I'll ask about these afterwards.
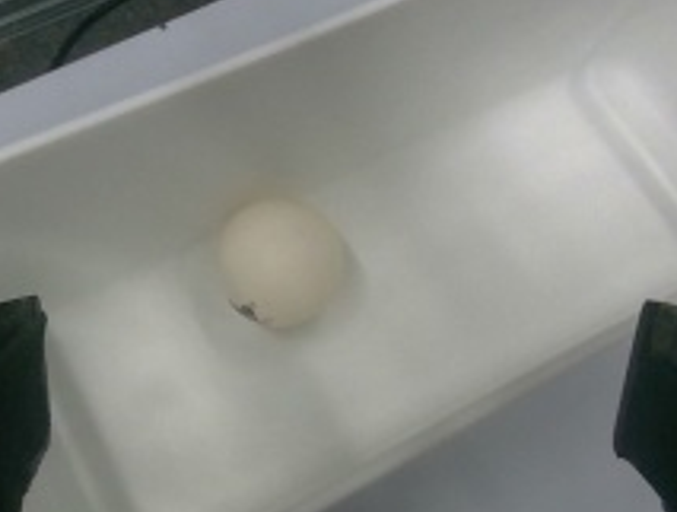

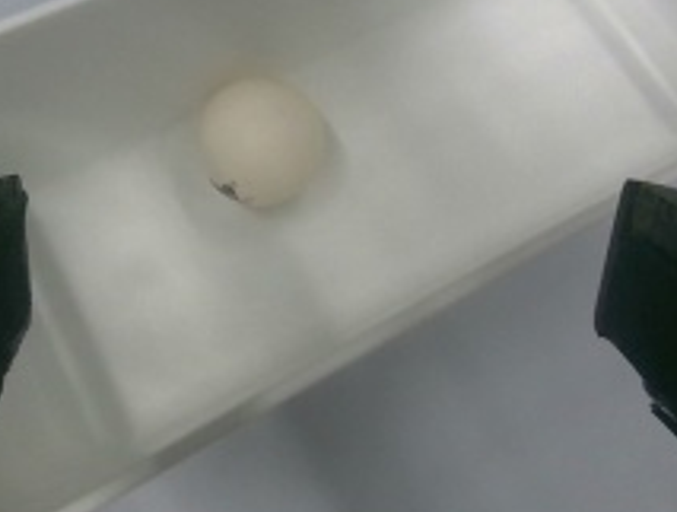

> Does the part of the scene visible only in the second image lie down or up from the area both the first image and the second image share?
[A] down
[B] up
A
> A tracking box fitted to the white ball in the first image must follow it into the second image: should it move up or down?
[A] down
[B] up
B
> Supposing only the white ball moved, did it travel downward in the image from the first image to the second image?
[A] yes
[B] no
B
